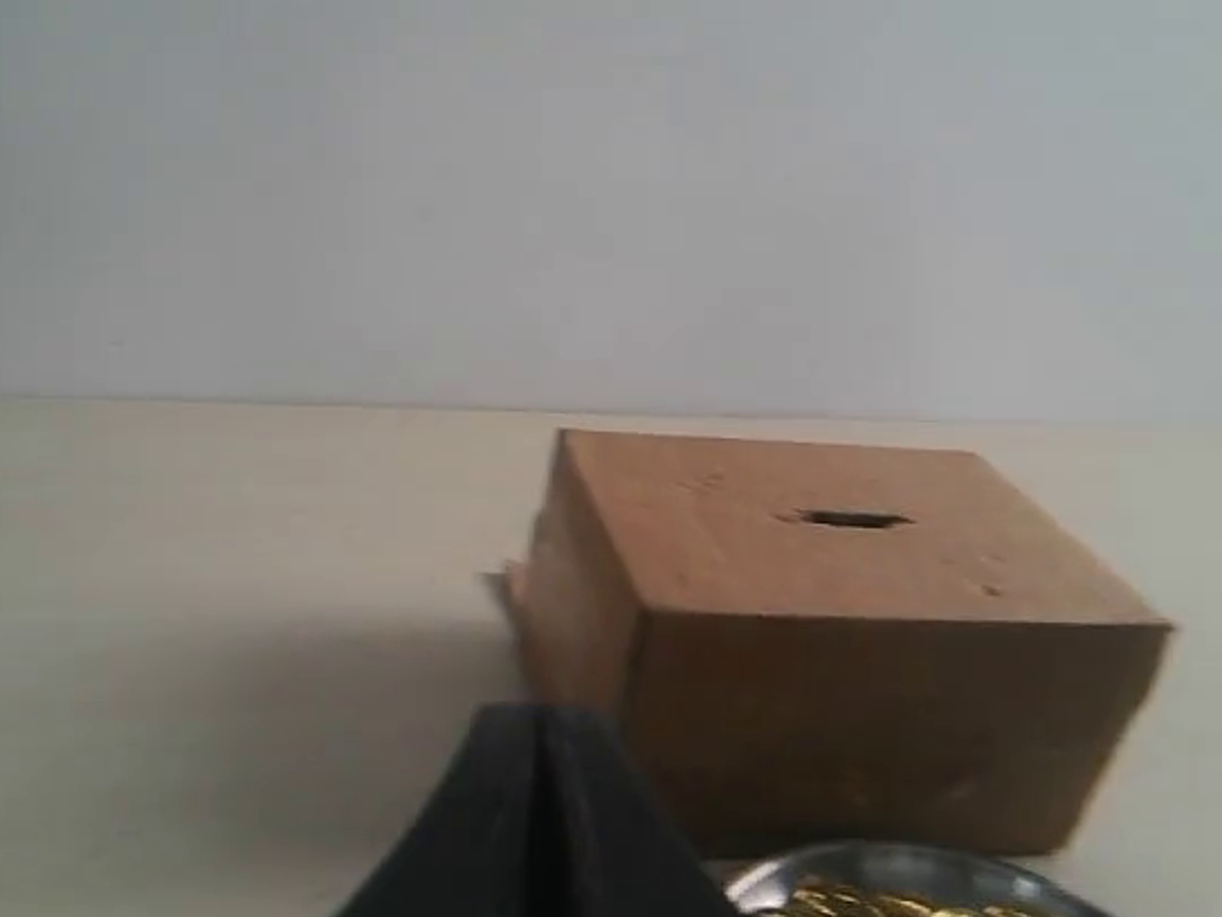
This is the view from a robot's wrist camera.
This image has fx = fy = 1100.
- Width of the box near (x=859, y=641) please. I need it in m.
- In reality, the box near (x=859, y=641) is 0.162 m wide.
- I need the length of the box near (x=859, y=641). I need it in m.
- The estimated length of the box near (x=859, y=641) is 0.234 m.
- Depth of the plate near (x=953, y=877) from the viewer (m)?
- From the viewpoint of this photo, the plate near (x=953, y=877) is 0.387 m away.
